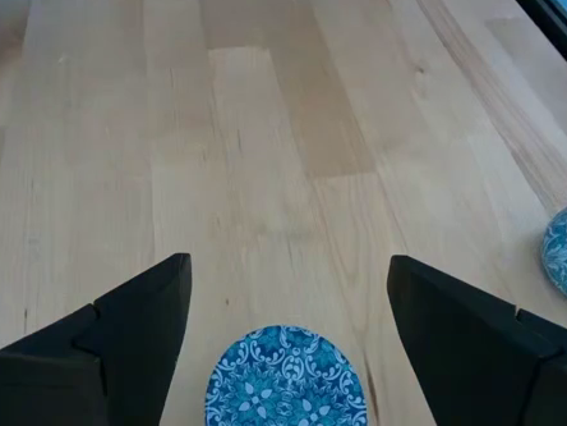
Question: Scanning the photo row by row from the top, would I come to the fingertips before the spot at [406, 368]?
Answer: Yes.

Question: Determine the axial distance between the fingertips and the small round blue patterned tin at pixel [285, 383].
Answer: About 3.2 centimetres.

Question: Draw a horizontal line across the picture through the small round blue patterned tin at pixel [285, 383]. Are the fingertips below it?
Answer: No.

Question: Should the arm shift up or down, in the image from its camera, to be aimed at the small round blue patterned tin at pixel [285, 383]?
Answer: Down.

